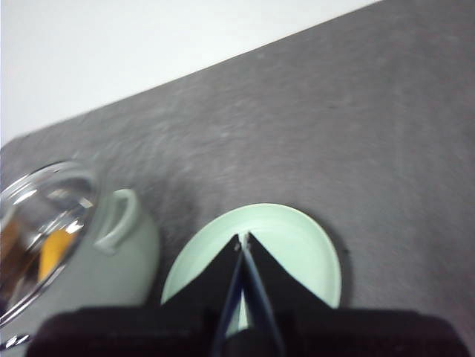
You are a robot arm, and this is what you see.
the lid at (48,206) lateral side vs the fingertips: Left.
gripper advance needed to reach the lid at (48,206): 311 mm.
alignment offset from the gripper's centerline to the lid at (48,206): 273 mm to the left, then 136 mm down.
